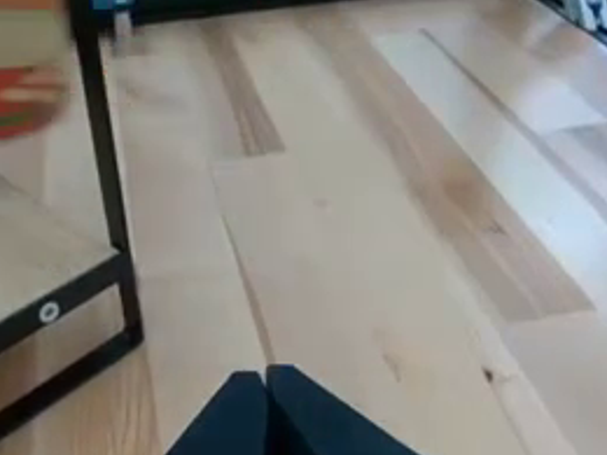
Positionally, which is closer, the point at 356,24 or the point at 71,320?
the point at 71,320

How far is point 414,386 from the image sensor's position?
28.0 cm

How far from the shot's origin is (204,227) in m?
0.357

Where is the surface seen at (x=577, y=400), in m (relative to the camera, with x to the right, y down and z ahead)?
(0.095, 0.061, 0.278)

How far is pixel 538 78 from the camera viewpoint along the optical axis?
1.606 feet

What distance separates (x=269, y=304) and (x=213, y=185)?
0.095 metres

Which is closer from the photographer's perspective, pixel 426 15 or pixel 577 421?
pixel 577 421

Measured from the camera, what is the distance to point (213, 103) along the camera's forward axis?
461mm

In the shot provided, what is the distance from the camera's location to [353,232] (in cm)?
35.6

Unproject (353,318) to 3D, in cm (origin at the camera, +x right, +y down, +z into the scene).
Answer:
(1.9, 3.7, 30.8)

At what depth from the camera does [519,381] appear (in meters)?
0.284

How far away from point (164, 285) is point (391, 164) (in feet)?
0.478

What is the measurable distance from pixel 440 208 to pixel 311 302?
93 mm

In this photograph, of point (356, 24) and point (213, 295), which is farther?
point (356, 24)

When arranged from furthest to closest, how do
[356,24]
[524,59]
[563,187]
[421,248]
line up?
[356,24] > [524,59] > [563,187] > [421,248]

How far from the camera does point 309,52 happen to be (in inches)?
20.62

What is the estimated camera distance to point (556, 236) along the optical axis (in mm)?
356

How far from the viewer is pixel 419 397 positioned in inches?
10.86

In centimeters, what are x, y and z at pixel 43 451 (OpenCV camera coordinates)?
(-8.9, 7.7, 24.7)

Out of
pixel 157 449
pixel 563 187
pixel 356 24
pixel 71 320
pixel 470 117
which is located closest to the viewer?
pixel 157 449

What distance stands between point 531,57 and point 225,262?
28.2 cm

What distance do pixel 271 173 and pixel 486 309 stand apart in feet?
0.445

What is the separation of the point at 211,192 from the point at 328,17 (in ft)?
0.806
